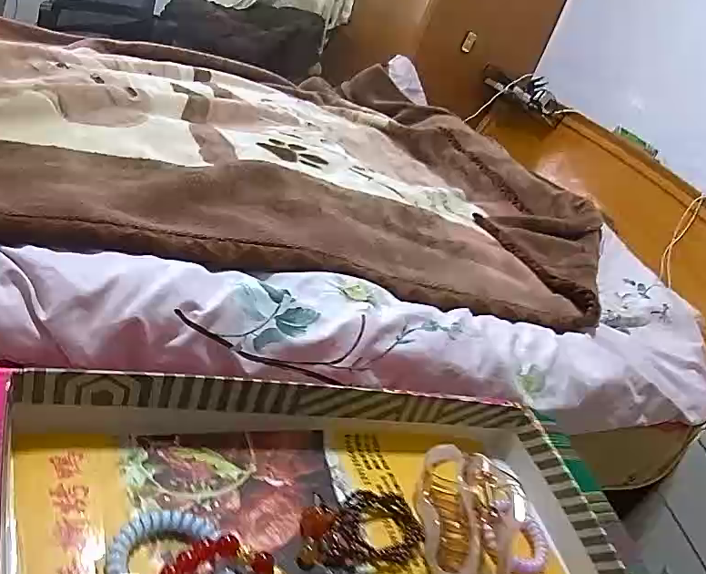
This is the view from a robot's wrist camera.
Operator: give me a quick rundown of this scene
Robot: It's a bedroom with a bed that has a floral sheet and a thick blanket spread on top. In the foreground is a box with a striped rim holding bracelets and other small accessories. Behind the bed there's a wooden headboard with some cables and small items on it.
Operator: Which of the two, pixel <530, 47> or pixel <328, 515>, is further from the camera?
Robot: pixel <530, 47>
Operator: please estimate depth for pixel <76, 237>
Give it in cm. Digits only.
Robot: 46.6
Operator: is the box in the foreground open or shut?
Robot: open
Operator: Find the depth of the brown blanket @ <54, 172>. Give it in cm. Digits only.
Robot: 56.6
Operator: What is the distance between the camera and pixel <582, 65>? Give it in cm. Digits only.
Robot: 195.5
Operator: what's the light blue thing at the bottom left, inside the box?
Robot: a coiled ring, like a spiral hair tie or bracelet
